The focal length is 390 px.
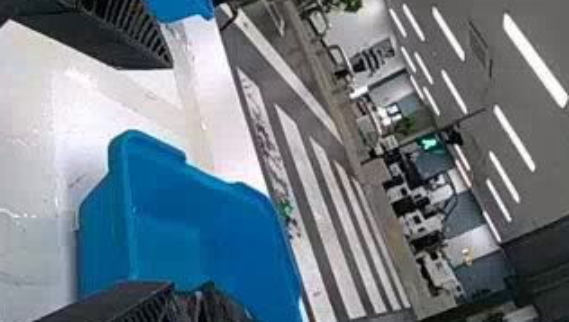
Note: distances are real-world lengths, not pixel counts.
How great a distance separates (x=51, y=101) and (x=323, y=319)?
8.596 feet

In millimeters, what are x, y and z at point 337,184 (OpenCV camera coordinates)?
(698, 307, 5052)

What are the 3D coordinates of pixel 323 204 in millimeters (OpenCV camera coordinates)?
(402, 443, 3974)

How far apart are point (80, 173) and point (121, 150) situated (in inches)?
3.51

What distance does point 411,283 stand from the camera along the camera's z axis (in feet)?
22.116

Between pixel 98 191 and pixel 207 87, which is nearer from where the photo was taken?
pixel 98 191

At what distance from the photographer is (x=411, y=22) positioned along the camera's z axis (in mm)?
7176

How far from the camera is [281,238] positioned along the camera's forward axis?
1.492ft

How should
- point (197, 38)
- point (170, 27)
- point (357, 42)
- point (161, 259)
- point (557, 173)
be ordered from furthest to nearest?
point (357, 42) > point (557, 173) > point (197, 38) > point (170, 27) > point (161, 259)

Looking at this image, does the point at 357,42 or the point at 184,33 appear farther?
the point at 357,42

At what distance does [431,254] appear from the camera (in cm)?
874.3

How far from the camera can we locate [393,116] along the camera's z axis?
24.677 ft

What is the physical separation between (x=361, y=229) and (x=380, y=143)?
299.3 cm

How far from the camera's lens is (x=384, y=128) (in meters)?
7.598

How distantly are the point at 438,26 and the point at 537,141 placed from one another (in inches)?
111.72

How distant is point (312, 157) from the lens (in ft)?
14.570

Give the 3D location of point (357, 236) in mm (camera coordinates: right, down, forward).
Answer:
(900, 930, 4723)

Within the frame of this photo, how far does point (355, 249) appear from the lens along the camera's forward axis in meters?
4.311

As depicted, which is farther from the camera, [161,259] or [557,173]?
[557,173]

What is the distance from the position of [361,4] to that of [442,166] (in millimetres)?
3598

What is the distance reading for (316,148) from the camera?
4911 mm

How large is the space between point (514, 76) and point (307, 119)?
2.818 m

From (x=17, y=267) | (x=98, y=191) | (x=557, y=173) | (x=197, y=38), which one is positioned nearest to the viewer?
(x=17, y=267)
